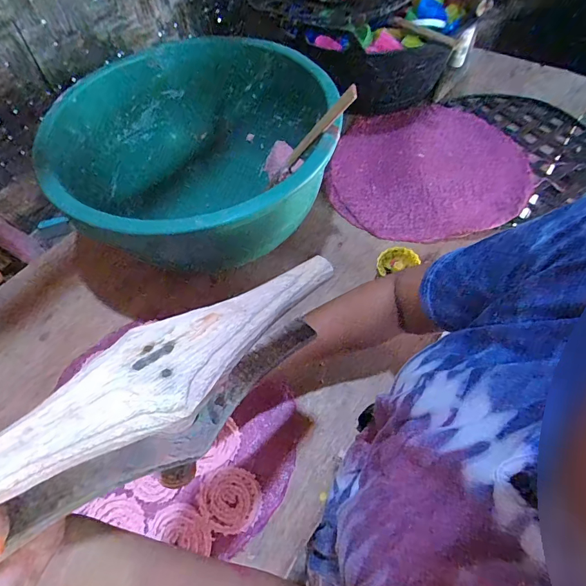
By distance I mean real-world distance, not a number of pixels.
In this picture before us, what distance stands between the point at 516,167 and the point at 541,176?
47 mm

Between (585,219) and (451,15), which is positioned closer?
(585,219)

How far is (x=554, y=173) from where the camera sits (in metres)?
0.711

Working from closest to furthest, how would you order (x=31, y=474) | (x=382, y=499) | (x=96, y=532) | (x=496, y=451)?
(x=31, y=474) < (x=496, y=451) < (x=96, y=532) < (x=382, y=499)

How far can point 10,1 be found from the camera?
24.63 inches

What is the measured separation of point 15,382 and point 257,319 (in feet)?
1.703

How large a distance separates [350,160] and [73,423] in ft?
2.256

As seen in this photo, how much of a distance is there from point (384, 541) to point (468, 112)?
32.71 inches

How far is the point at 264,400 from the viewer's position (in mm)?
528

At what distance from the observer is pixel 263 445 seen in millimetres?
503

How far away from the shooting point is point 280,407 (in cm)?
52.6

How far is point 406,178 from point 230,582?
664 mm

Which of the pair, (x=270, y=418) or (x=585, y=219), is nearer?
(x=585, y=219)

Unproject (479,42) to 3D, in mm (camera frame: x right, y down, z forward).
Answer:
(419, -562, 873)

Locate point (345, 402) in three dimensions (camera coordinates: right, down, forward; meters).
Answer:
(0.071, 0.149, 0.527)

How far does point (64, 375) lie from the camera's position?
569 millimetres

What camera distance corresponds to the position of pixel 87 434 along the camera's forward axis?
7.78 inches

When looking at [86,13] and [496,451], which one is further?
[86,13]

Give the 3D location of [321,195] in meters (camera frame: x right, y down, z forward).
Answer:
(0.054, -0.184, 0.734)

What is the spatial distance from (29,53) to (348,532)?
0.876 meters

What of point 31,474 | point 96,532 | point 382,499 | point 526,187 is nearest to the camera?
point 31,474

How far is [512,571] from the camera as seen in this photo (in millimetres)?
190

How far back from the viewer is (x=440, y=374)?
0.310m
